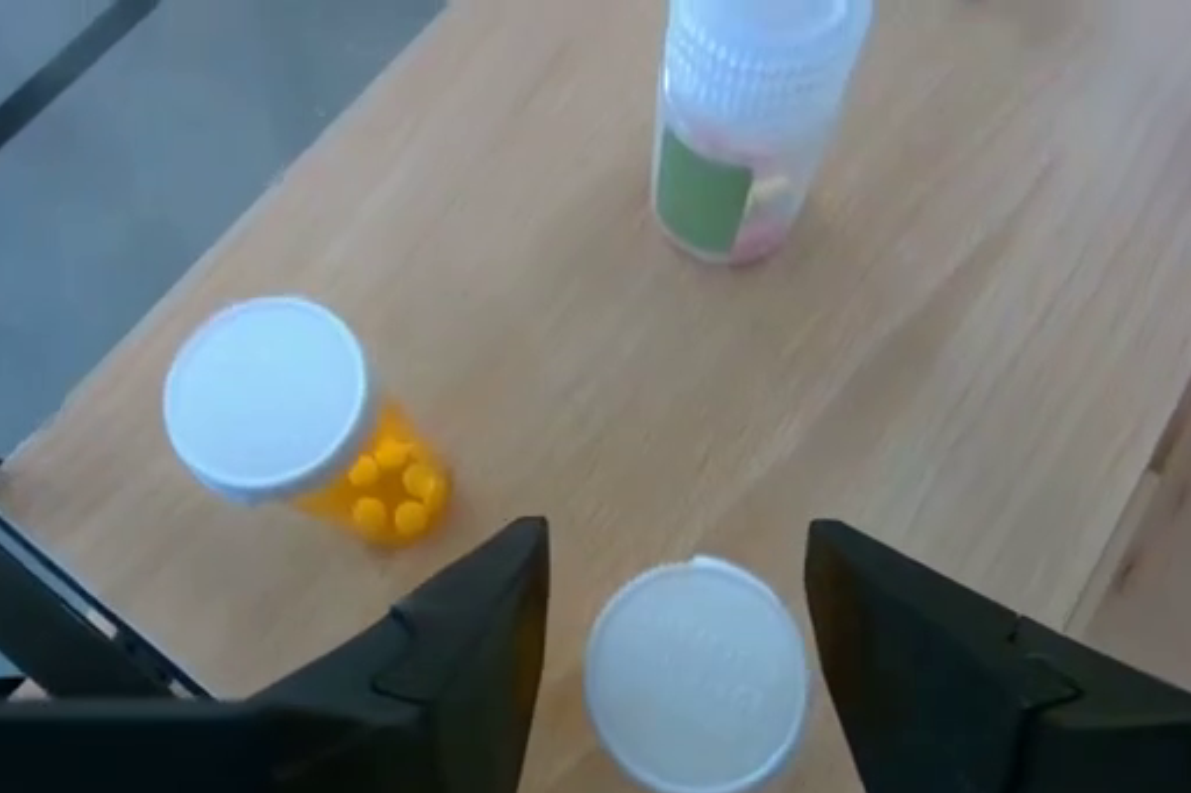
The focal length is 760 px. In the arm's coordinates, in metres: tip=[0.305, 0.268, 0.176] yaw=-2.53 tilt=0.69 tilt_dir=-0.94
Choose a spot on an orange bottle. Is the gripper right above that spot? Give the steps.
Orange bottle: pixel (291, 426)
Spot straight below the gripper: (680, 590)
Offset right in the picture ≈ -0.050 m
Offset up in the picture ≈ 0.013 m
Picture right, in the arm's axes = (cos(yaw), sin(yaw)) = (cos(-2.53), sin(-2.53)) = (-0.819, -0.574)
Picture up, in the arm's axes = (-sin(yaw), cos(yaw)) = (0.574, -0.819)
Move = offset right × picture right + offset up × picture up = -0.050 × (-0.819, -0.574) + 0.013 × (0.574, -0.819) = (0.048, 0.018) m
New position = tip + move = (0.305, 0.268) + (0.048, 0.018) = (0.353, 0.286) m
Length of the move = √(0.048² + 0.018²) = 0.051 m
Lined up (within 0.02 m)? 0.051 ≥ 0.02, so no
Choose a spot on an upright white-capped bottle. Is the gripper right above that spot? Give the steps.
Upright white-capped bottle: pixel (694, 675)
Spot straight below the gripper: (680, 590)
Offset right in the picture ≈ -0.002 m
Offset up in the picture ≈ -0.017 m
Picture right, in the arm's axes = (cos(yaw), sin(yaw)) = (cos(-2.53), sin(-2.53)) = (-0.819, -0.574)
Picture up, in the arm's axes = (-sin(yaw), cos(yaw)) = (0.574, -0.819)
Move = offset right × picture right + offset up × picture up = -0.002 × (-0.819, -0.574) + (-0.017) × (0.574, -0.819) = (-0.008, 0.015) m
New position = tip + move = (0.305, 0.268) + (-0.008, 0.015) = (0.297, 0.283) m
Length of the move = √((-0.008)² + 0.015²) = 0.017 m
Lined up (within 0.02 m)? 0.017 < 0.02, so yes
